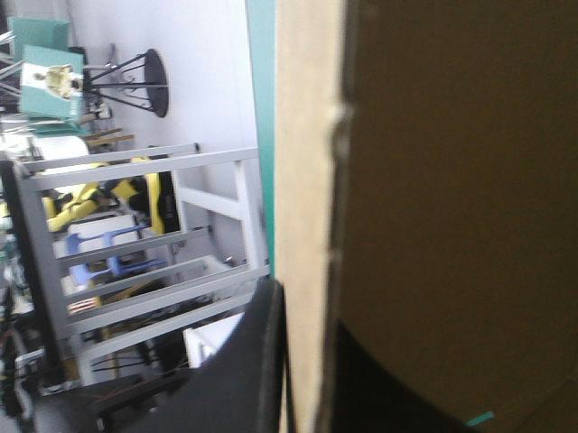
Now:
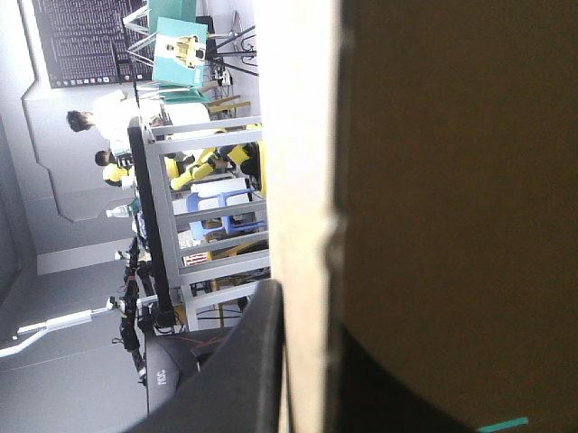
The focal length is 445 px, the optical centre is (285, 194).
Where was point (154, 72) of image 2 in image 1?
[22, 103]
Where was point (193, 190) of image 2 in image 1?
[72, 232]
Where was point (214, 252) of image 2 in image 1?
[103, 296]
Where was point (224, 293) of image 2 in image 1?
[119, 340]
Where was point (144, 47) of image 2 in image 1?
[7, 76]
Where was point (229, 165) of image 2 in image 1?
[113, 202]
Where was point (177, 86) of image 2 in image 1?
[49, 118]
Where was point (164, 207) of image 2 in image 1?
[45, 250]
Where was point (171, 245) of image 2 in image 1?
[55, 292]
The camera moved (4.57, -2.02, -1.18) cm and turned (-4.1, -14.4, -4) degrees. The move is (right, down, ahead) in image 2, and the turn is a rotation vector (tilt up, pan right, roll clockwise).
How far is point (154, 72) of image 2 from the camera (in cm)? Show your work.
Match in image 1: (22, 103)
Lens distortion: small
With the camera's turn undone = (22, 103) rotated by (4.1, 14.4, 4) degrees = (160, 67)
Disparity in x = 160 − 154 = 6 px, too small to triangulate
Depth ≈ 260.8 cm
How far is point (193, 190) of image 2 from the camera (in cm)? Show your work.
Match in image 1: (72, 232)
Lens distortion: small
With the camera's turn undone = (72, 232) rotated by (4.1, 14.4, 4) degrees = (197, 188)
Disparity in x = 197 − 193 = 4 px, too small to triangulate
Depth ≈ 360.9 cm
